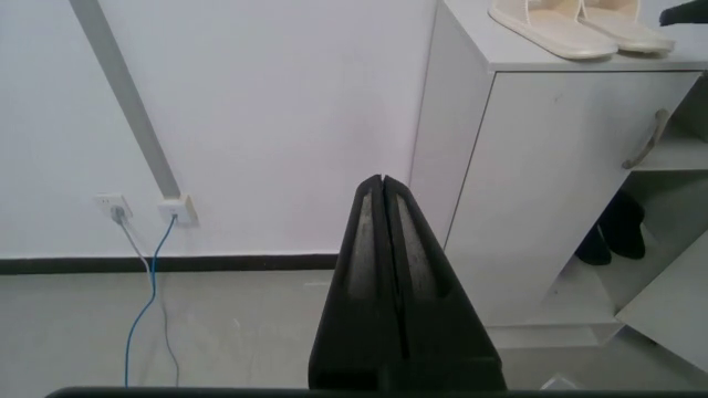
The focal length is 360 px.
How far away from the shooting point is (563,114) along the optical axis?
1.593 feet

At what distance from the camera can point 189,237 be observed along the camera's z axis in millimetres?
1111

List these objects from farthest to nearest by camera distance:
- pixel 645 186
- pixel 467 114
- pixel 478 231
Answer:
1. pixel 645 186
2. pixel 478 231
3. pixel 467 114

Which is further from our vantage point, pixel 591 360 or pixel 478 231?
pixel 591 360

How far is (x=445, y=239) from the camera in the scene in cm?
66.2

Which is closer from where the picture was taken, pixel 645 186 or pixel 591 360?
pixel 645 186

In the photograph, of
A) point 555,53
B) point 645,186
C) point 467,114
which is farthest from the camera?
point 645,186

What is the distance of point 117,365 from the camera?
102.1cm

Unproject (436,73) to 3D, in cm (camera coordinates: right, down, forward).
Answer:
(15.8, -24.5, 68.2)

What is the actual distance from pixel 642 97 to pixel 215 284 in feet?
3.822

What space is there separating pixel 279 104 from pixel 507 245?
0.560 m

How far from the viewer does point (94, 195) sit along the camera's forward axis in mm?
983

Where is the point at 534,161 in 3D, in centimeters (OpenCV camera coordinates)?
(27.4, -6.2, 54.3)

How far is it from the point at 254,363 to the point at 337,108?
0.743 m

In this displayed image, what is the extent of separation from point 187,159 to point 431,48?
629 millimetres

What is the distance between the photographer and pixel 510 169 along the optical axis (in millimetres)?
549

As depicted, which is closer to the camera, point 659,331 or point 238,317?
point 659,331

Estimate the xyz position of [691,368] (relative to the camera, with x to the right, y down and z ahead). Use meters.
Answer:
(0.985, 0.479, 1.046)

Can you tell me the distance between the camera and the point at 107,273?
1209 mm

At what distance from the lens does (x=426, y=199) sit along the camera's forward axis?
2.589ft

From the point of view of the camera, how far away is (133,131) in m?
0.813

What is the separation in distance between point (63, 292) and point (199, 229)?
521 millimetres

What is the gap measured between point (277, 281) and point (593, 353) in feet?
3.254
